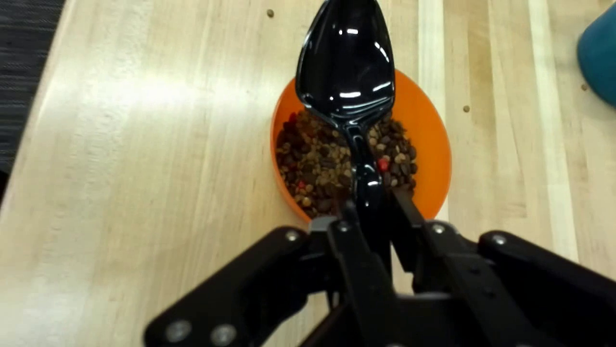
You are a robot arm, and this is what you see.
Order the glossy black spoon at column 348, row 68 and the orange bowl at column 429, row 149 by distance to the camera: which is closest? glossy black spoon
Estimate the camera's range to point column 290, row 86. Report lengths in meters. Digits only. 0.205
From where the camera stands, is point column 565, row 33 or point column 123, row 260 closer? point column 123, row 260
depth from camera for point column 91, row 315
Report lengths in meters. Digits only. 0.192
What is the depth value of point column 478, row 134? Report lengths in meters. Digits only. 0.304
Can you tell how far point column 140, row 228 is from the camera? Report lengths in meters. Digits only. 0.208
